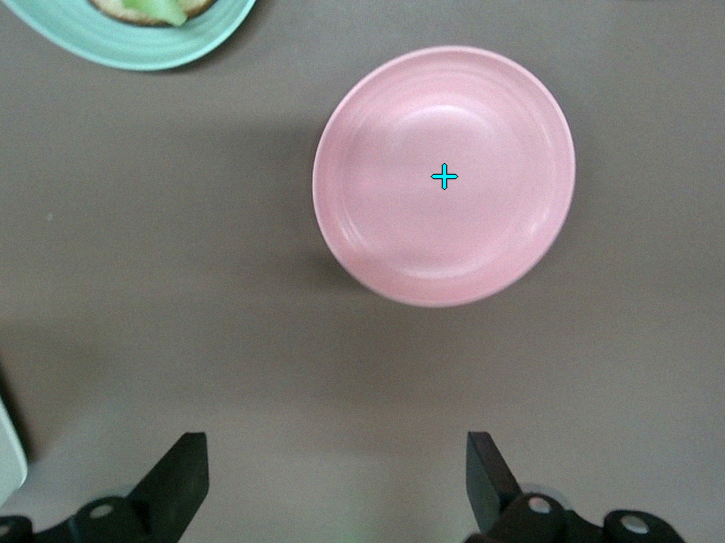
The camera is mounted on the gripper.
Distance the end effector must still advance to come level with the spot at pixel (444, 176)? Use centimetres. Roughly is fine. 20
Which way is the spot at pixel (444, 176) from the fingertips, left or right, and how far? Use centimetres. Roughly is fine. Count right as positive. 7
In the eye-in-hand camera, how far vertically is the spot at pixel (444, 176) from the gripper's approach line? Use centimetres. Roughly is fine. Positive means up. 12
